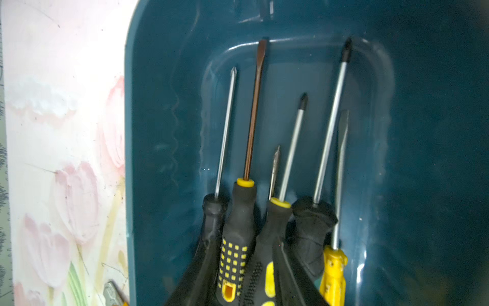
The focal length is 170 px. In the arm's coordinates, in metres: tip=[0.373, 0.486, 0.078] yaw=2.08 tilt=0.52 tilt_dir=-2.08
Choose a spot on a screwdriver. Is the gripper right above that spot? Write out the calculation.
Screwdriver: pixel (238, 232)
Where the gripper would land: (256, 220)
Gap right in the image ≈ -0.012 m
Gap up in the image ≈ -0.007 m
Image right, in the arm's axes = (cos(yaw), sin(yaw)) = (cos(2.08), sin(2.08)) = (-0.487, 0.873)
Image up, in the arm's axes = (-sin(yaw), cos(yaw)) = (-0.873, -0.487)
Move = gap right · image right + gap up · image up = -0.012 · (-0.487, 0.873) + (-0.007) · (-0.873, -0.487) = (0.012, -0.007) m
Goal = tip + move = (0.373, 0.486) + (0.012, -0.007) = (0.385, 0.479) m
Length of the move = √(0.012² + (-0.007)²) = 0.014 m
Lined up (within 0.02 m)? 0.014 < 0.02, so yes
